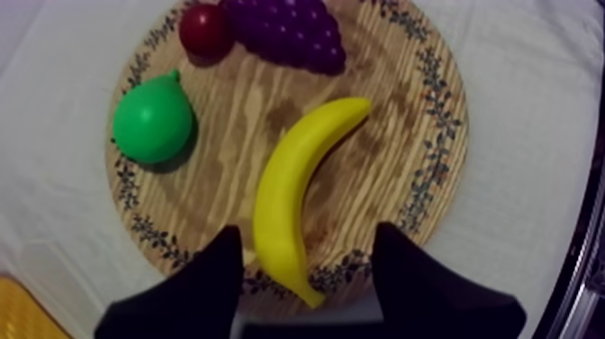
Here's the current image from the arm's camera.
the surface at [265, 107] to the surface at [390, 149] straight line ... 4.5 inches.
depth reading for the surface at [93, 144] ... 12.8 inches.
nearer of the surface at [293, 244] and the surface at [390, 149] ... The surface at [293, 244].
camera-to-surface at [144, 44] distance ... 13.0 inches.
viewer distance to the surface at [33, 51] ... 14.8 inches.
the surface at [322, 160] camera depth ... 11.3 inches.
the surface at [293, 244] to the surface at [322, 160] dist ... 3.2 inches.
estimated 3D distance, the surface at [144, 44] to the surface at [33, 51] ... 9.2 inches.
